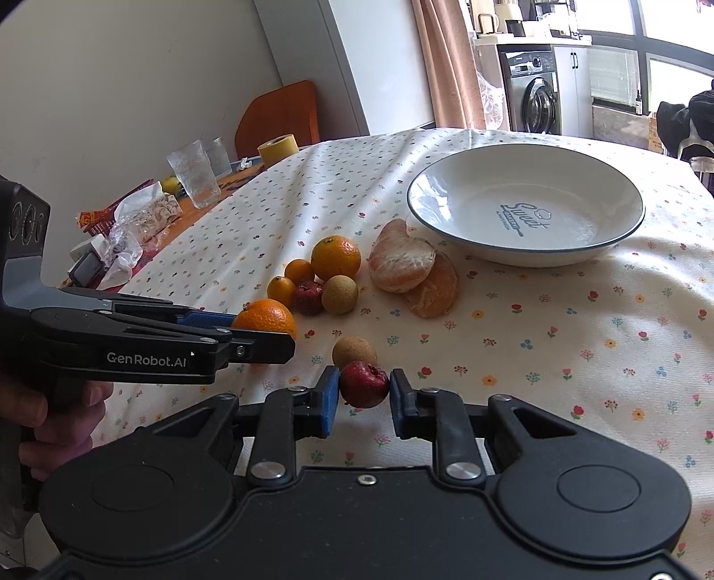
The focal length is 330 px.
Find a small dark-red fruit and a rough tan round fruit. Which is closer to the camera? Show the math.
Small dark-red fruit: at (364, 384), depth ≈ 12.6 cm
Rough tan round fruit: at (354, 351), depth ≈ 18.3 cm
Comparison: 12.6 < 18.3
Closer to the camera: small dark-red fruit
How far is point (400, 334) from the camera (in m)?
0.211
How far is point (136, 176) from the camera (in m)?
1.073
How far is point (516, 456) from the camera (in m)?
0.061
